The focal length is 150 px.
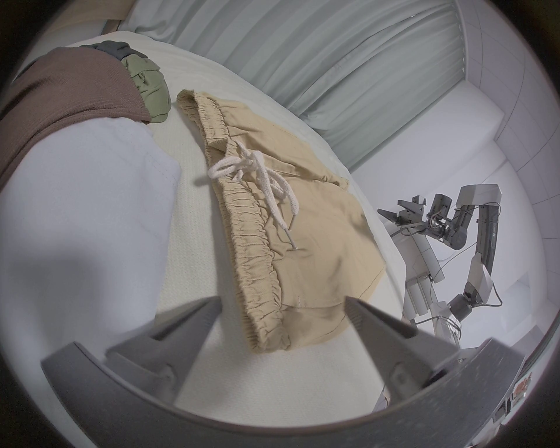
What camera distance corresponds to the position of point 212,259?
3.95 inches

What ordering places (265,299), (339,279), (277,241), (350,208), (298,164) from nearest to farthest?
(265,299) → (277,241) → (339,279) → (298,164) → (350,208)

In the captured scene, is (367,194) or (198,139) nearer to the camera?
(198,139)

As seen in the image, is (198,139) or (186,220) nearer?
(186,220)

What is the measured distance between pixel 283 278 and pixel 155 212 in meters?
0.10

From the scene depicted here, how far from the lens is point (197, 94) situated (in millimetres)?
143

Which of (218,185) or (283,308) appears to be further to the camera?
(218,185)

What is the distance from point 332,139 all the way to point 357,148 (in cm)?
47.7

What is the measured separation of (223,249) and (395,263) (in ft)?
2.49

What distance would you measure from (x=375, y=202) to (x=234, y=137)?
2.25 metres

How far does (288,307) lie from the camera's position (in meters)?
0.10

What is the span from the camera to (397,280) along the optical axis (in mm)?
468

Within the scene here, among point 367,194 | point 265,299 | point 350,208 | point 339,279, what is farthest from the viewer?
point 367,194

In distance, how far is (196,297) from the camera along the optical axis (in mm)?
80

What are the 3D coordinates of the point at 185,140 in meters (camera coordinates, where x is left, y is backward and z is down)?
(0.105, -0.140, -0.094)

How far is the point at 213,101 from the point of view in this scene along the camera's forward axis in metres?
0.16

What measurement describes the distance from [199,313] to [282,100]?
143.1cm

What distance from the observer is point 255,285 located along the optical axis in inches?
3.72

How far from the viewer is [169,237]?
0.287ft

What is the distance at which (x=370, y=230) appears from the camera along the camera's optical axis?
18.47 inches

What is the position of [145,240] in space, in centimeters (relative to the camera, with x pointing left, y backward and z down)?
(6.9, -6.2, 0.8)

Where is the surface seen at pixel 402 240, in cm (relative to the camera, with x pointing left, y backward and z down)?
(-195.7, -199.4, 25.2)

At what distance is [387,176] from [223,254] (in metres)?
2.34
